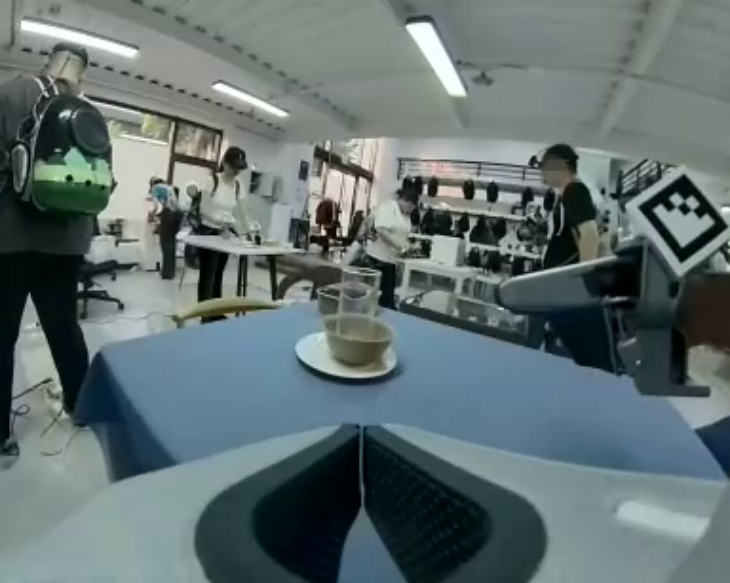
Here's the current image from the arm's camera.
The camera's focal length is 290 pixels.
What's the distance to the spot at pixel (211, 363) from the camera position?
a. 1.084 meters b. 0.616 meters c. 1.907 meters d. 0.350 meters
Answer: d
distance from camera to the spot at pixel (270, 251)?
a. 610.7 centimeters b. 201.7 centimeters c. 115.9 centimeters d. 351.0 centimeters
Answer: b
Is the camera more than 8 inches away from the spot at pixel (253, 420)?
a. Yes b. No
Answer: a
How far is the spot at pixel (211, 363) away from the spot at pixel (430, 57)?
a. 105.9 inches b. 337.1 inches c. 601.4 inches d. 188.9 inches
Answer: a
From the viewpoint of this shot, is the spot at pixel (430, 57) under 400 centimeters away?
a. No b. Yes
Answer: b
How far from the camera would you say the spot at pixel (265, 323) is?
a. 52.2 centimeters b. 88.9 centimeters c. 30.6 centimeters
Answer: a
